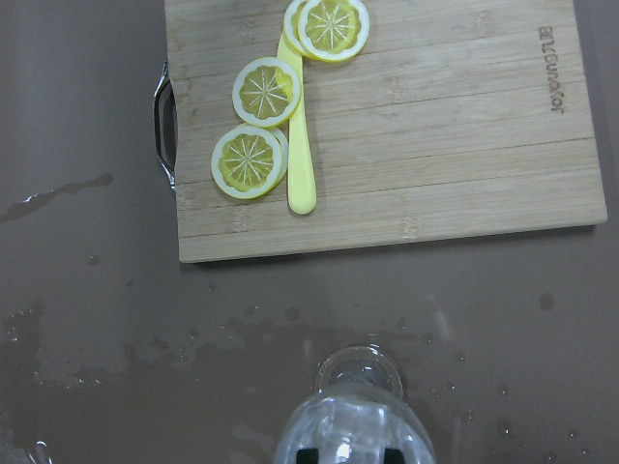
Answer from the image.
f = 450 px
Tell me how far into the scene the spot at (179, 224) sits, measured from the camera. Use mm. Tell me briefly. It's roughly 367 millimetres from the lens.
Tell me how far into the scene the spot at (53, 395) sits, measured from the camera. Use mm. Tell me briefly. It's roughly 386 millimetres from the lens.
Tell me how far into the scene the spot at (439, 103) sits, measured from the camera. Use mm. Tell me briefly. It's roughly 350 millimetres from the lens.
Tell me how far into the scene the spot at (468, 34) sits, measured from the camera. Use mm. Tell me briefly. It's roughly 352 millimetres from the lens.
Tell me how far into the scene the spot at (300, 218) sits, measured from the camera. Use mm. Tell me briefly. It's roughly 355 millimetres from the lens.
